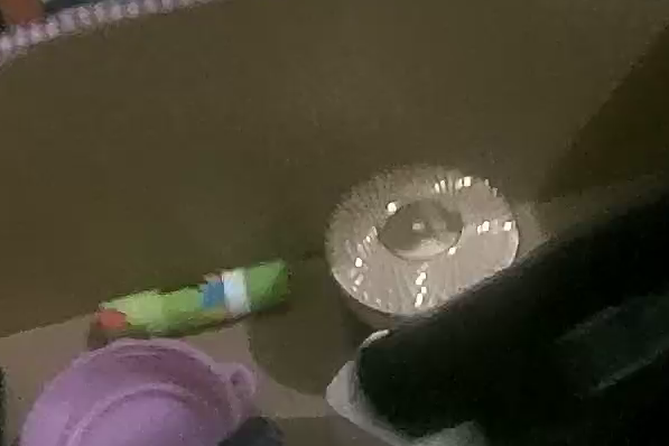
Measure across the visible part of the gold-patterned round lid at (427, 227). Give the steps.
Real size ≈ 5.4 cm
Opposite edges: (336, 281), (495, 189)
Size in pixels = sqrt((495 - 336)^2 + (281 - 189)^2) = 184 px
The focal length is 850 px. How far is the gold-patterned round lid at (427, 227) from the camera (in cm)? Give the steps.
Distance from the camera = focal length * real size / size in pixels = 850 * 5.4 / 184 = 24.9 cm
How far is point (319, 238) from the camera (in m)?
0.286
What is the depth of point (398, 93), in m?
0.252
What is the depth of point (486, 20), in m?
0.242
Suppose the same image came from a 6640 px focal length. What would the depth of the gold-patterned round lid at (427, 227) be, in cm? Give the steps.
Distance from the camera = focal length * real size / size in pixels = 6640 * 5.4 / 184 = 194.9 cm
